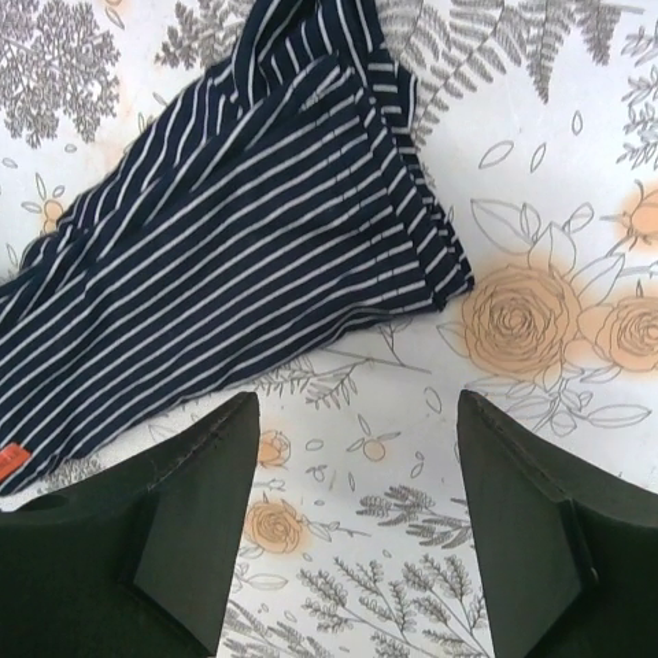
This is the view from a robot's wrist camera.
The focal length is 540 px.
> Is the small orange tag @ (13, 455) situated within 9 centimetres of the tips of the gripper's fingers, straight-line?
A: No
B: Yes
A
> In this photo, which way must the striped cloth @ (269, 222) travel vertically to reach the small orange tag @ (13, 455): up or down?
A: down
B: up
A
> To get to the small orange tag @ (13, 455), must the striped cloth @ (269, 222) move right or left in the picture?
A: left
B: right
A
